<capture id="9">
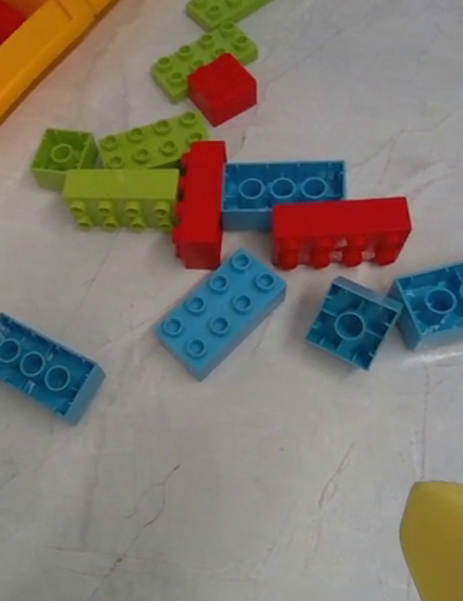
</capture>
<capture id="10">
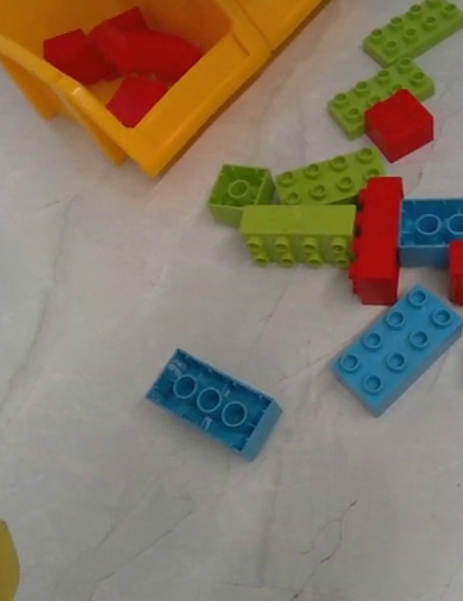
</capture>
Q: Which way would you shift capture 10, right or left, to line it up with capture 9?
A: left
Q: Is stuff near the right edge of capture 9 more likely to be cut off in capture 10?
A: yes
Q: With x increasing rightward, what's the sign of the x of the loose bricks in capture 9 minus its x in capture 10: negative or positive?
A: negative
